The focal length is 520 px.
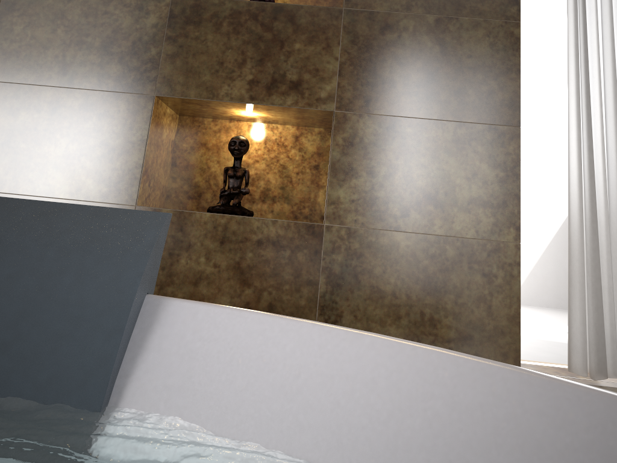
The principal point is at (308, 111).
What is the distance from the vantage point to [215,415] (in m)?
0.62

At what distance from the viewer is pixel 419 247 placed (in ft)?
5.13

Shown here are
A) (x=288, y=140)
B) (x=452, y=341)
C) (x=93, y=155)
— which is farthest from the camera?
(x=288, y=140)

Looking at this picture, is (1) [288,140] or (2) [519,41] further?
(1) [288,140]

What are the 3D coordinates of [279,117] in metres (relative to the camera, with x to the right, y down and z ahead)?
(-0.10, 0.02, 1.84)

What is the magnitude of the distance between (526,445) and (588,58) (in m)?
1.48

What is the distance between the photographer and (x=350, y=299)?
5.03ft

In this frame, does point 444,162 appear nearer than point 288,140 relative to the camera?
Yes

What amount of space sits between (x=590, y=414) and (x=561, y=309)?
154 inches

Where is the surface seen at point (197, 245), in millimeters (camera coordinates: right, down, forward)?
(-336, 405, 1582)

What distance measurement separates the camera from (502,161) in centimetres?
162

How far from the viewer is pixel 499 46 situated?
1.71 m

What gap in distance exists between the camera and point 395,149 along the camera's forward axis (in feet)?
5.36

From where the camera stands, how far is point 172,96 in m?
1.70

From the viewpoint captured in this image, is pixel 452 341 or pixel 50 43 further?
pixel 50 43

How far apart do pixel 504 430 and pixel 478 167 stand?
3.94ft

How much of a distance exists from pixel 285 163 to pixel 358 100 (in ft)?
1.36

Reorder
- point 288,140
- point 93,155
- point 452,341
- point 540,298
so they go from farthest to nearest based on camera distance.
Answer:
point 540,298 → point 288,140 → point 93,155 → point 452,341

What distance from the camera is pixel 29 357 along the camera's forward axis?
2.22 feet

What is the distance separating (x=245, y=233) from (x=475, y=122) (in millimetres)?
797

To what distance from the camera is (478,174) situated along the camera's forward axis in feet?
5.28

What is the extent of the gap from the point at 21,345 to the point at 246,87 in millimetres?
1094

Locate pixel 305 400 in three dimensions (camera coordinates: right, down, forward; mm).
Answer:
(-3, 328, 591)
